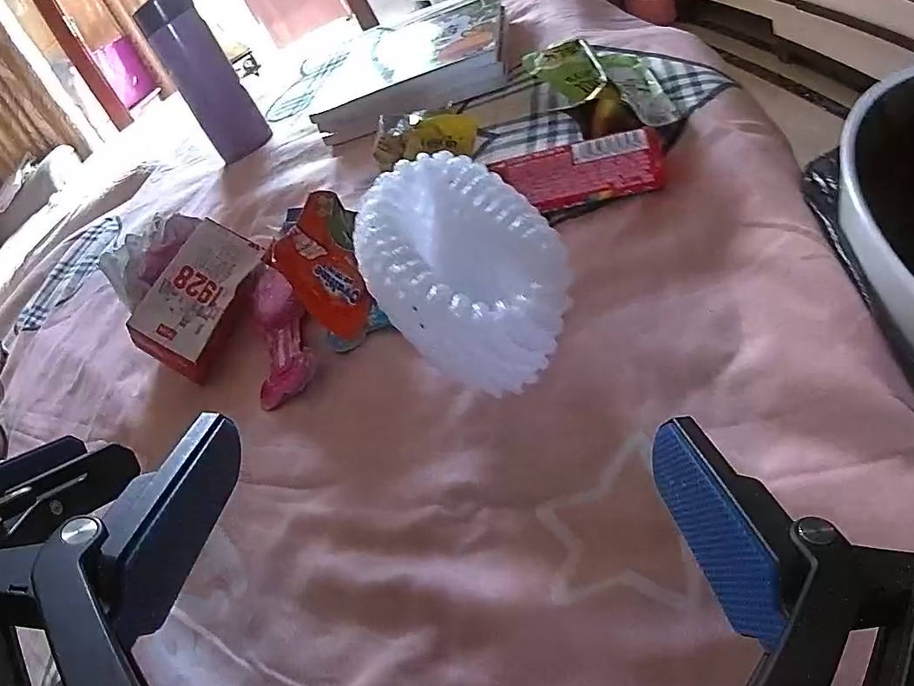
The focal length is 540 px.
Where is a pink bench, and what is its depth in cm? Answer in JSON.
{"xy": [432, 542], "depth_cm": 15.5}
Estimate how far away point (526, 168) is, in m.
0.239
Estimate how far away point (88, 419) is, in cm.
29.2
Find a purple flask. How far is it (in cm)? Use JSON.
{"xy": [202, 73], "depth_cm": 46.8}
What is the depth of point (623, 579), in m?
0.122
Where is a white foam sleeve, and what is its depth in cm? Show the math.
Position in the image: (463, 273)
Opposite edges: (401, 332), (532, 206)
Size in pixels = √((532 - 401)² + (332 - 206)²) = 182 px
True size ≈ 5.6 cm
Distance from the camera = focal length × true size / size in pixels = 540 × 5.6 / 182 = 16.6 cm
